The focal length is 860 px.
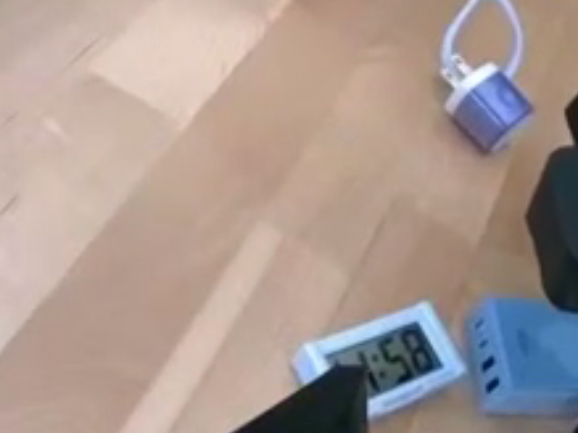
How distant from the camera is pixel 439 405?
13.66 inches

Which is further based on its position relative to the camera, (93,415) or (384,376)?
(384,376)

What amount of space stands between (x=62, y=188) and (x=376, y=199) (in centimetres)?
13.6

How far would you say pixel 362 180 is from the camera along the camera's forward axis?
0.403m

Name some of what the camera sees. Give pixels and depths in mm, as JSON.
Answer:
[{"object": "adapter", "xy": [539, 357], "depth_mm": 344}]

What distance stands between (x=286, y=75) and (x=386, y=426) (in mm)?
181

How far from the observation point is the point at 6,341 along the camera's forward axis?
1.009ft

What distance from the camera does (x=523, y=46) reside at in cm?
51.0

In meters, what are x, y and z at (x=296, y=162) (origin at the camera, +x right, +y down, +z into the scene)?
(0.005, -0.024, 0.396)

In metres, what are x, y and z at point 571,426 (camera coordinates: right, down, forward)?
(0.126, 0.094, 0.363)

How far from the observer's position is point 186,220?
0.359m

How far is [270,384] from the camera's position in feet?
1.080

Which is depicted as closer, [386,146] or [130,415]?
[130,415]

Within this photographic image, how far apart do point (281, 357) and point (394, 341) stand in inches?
1.79

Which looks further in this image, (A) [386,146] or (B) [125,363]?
(A) [386,146]

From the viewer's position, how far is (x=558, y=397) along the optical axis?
0.340m

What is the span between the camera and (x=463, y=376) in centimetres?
35.8

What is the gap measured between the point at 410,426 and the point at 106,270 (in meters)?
0.131
